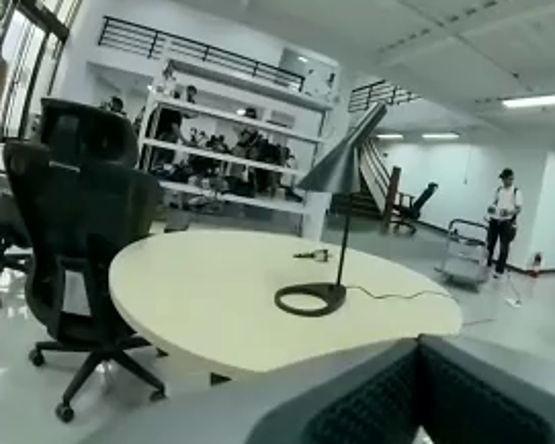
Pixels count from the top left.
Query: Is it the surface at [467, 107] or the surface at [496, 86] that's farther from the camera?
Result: surface at [467, 107]
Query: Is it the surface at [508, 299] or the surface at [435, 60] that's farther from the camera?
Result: surface at [435, 60]
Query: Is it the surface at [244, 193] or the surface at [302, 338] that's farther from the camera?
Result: surface at [244, 193]
